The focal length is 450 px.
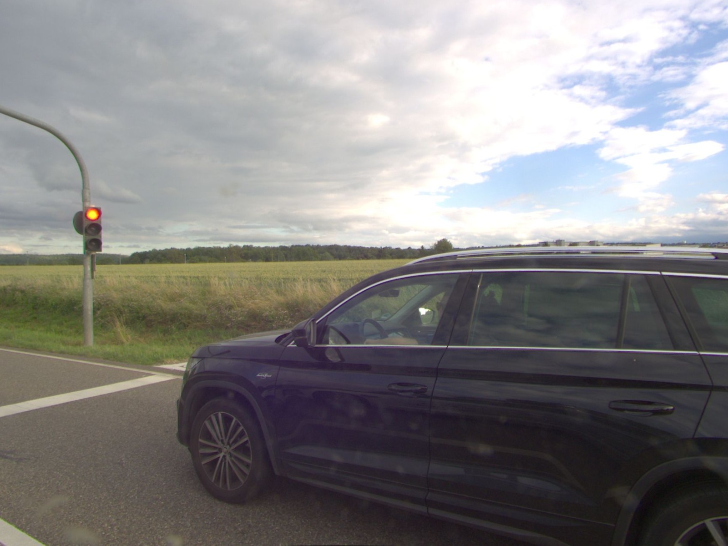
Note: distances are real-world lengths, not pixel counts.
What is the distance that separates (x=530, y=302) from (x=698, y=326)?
0.67m

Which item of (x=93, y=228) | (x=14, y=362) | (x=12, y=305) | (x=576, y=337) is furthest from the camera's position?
(x=12, y=305)

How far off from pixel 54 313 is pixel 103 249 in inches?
358

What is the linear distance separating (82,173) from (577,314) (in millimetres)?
12271

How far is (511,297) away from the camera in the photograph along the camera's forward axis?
2.43 meters

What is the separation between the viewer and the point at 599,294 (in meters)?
2.25

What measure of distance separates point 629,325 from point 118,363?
8.58 meters

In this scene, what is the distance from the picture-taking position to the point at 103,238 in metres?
11.2

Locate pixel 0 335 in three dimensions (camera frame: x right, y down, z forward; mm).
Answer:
(-10556, 1749, 12281)

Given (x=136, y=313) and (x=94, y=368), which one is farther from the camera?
(x=136, y=313)

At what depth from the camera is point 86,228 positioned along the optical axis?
432 inches

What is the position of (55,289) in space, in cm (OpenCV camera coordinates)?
(-1388, 70, 1926)

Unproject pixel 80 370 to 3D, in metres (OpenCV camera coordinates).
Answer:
(-4.96, 1.64, 7.49)

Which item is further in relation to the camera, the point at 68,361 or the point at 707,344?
the point at 68,361

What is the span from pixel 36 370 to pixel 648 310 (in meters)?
8.99

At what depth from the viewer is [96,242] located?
1105 centimetres

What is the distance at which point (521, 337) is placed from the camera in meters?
2.38

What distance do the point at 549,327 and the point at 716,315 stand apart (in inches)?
24.6

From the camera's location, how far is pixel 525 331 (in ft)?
7.85

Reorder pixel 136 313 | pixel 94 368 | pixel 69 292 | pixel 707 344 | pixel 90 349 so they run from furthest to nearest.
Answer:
pixel 69 292, pixel 136 313, pixel 90 349, pixel 94 368, pixel 707 344

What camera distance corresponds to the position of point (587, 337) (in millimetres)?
2315

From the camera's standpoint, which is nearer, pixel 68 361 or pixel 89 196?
pixel 68 361

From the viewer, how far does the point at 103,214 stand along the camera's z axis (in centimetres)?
1097
